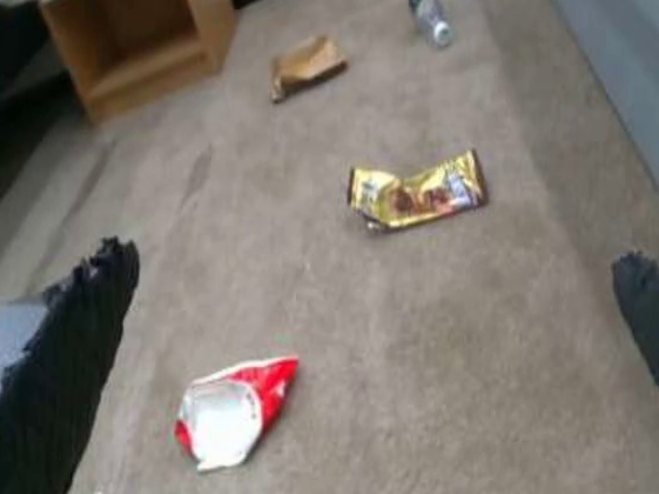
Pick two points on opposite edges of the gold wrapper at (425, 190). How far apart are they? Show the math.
Physical size: about 19.6 cm
Endpoints: (349, 202), (484, 181)
Size in pixels = sqrt((484 - 349)^2 + (202 - 181)^2) = 137 px
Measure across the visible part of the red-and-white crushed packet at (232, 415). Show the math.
Physical size: about 14.2 cm
Endpoints: (176, 437), (285, 396)
Size in pixels = sqrt((285 - 176)^2 + (437 - 396)^2) = 116 px
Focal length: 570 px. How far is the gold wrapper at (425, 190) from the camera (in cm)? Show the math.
Distance from the camera = focal length * physical size / size in pixels = 570 * 19.6 / 137 = 81.5 cm
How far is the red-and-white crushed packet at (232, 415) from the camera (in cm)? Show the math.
Distance from the camera = focal length * physical size / size in pixels = 570 * 14.2 / 116 = 69.8 cm
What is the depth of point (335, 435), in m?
0.65
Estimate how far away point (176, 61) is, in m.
1.54
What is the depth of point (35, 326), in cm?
8.9
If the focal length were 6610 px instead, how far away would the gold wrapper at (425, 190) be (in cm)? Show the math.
Distance from the camera = focal length * physical size / size in pixels = 6610 * 19.6 / 137 = 945.7 cm
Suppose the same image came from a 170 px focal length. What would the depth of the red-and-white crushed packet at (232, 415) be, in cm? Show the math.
Distance from the camera = focal length * physical size / size in pixels = 170 * 14.2 / 116 = 20.8 cm
